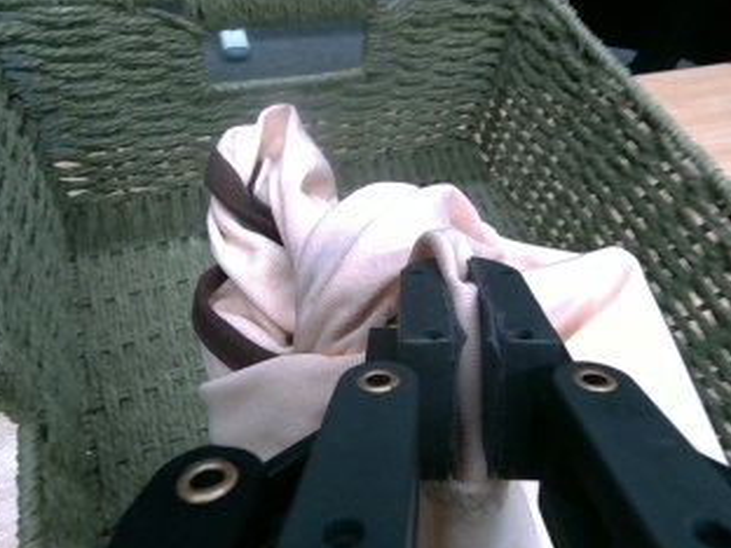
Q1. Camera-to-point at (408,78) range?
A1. 288 mm

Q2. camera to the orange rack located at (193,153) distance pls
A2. not in view

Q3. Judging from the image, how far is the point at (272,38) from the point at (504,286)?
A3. 1532 mm

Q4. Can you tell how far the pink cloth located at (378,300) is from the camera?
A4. 128 mm

